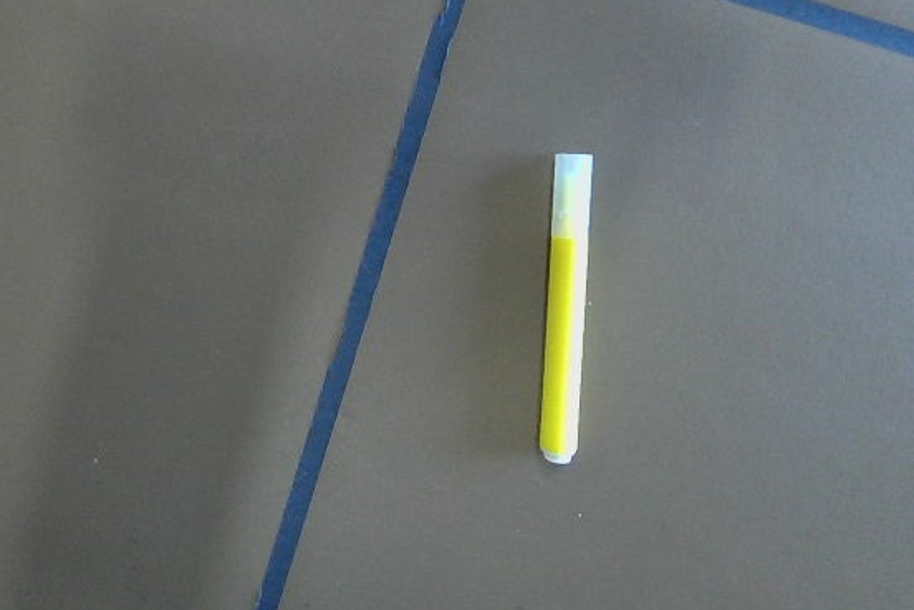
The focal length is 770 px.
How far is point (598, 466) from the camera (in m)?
0.339
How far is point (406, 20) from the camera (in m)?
0.329
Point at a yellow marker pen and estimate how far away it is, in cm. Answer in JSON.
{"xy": [570, 229], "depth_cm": 32.5}
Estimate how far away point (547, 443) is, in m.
0.333
